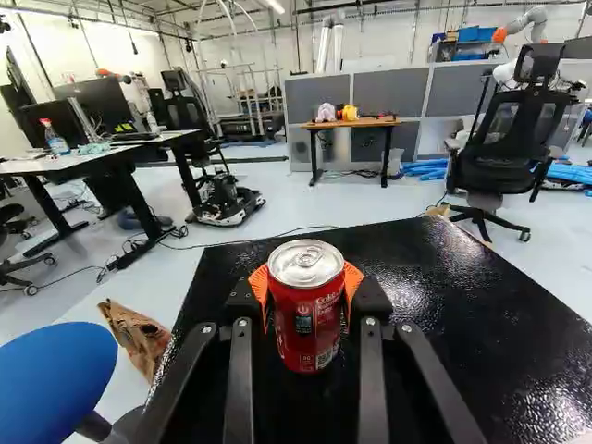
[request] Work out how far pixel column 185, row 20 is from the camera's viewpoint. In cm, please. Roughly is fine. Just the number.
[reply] 593
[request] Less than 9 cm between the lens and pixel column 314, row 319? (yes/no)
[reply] no
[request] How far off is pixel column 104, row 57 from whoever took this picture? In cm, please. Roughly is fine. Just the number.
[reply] 531
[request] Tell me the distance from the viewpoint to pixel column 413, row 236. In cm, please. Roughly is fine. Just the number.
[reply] 40
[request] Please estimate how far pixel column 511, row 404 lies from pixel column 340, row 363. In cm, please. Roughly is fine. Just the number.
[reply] 15
